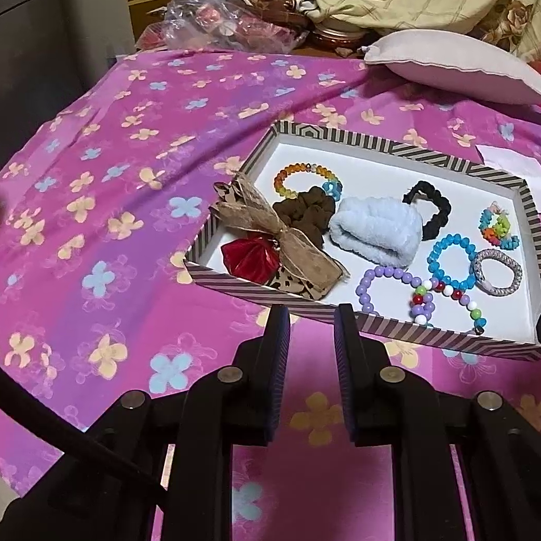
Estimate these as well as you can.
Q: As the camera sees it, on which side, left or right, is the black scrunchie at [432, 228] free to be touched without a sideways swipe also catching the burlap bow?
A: Right.
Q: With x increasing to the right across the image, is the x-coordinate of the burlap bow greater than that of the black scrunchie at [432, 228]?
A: No.
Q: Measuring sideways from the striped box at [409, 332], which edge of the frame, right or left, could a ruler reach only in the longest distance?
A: Left.
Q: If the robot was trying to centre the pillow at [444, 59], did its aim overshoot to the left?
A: Yes.
